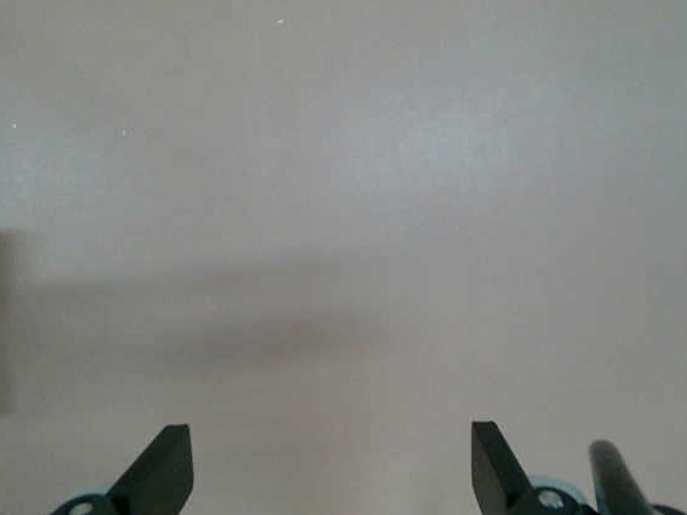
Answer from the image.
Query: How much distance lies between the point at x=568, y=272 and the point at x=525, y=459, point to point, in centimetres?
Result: approx 26.1 centimetres
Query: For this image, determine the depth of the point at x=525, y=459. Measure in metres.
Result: Roughly 0.635 metres.
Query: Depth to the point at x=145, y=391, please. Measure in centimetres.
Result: That's 64.5 centimetres.
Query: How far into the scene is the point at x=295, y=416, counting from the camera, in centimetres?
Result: 63.9 centimetres.
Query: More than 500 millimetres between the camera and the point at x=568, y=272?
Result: yep
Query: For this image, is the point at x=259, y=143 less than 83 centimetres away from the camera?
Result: yep
